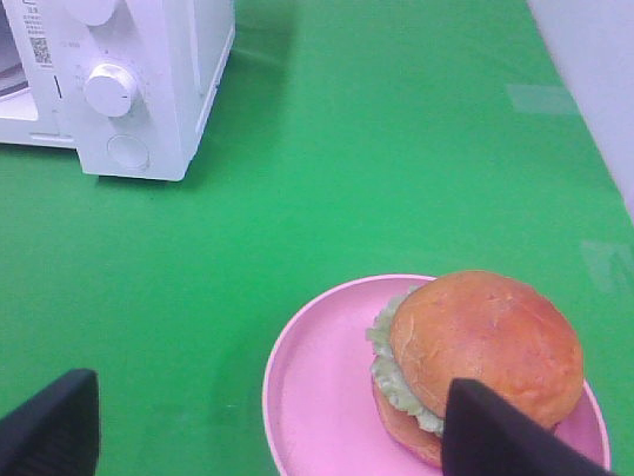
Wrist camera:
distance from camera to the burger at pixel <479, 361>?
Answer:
31.1cm
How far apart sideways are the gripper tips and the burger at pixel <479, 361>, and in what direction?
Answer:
10.9cm right
